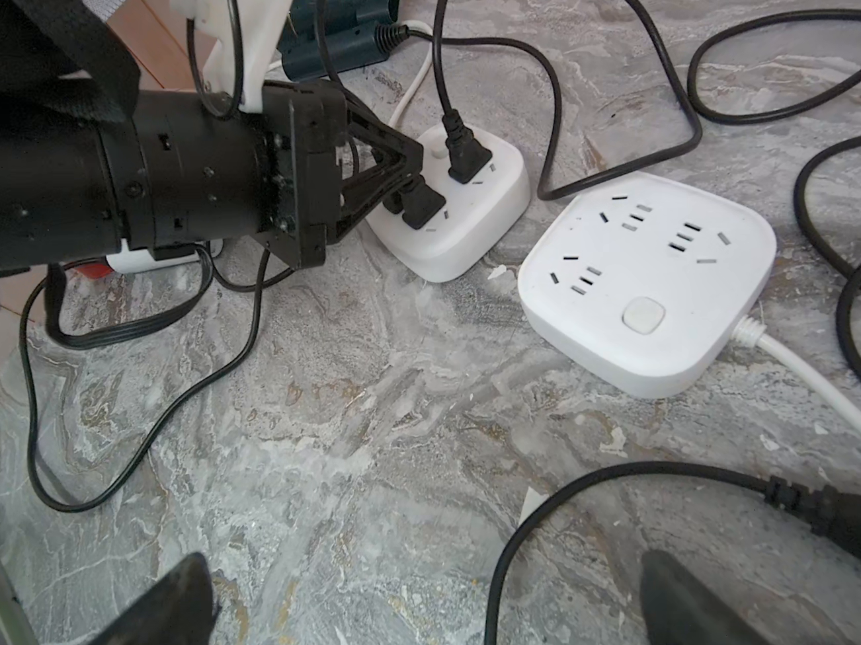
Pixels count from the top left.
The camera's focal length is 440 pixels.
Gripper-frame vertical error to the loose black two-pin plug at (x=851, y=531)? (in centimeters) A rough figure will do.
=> down: 4 cm
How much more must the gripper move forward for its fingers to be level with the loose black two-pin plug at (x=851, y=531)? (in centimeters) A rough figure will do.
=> 5 cm
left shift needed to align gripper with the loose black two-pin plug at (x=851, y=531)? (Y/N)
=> N
